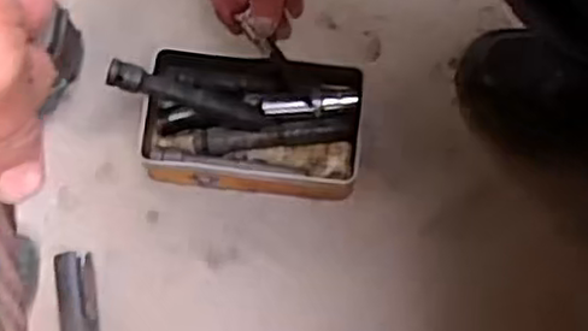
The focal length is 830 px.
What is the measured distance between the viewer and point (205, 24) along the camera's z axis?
2.368 ft

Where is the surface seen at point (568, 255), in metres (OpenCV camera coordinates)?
(0.217, 0.071, 0.660)

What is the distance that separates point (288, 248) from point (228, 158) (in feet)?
0.287

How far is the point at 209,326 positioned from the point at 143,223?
0.318 feet

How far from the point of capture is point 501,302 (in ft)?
2.144

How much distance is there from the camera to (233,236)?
0.667m

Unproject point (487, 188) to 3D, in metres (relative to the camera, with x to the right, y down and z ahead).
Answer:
(0.157, 0.019, 0.680)

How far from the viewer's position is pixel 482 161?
2.254 feet

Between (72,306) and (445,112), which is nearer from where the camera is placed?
(72,306)

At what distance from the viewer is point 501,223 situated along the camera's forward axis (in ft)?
2.198

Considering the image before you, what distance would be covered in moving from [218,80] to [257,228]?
125mm

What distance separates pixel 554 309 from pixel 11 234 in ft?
1.607

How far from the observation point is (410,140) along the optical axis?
69.5cm

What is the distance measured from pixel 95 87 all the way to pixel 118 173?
3.08 inches

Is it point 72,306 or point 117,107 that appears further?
point 117,107

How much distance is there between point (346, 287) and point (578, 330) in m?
0.182

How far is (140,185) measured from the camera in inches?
26.70

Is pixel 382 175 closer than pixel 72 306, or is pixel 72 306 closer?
pixel 72 306

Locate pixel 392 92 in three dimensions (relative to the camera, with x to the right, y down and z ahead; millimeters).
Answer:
(83, -62, 706)

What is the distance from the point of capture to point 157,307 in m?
0.649

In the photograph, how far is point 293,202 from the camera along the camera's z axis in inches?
26.56
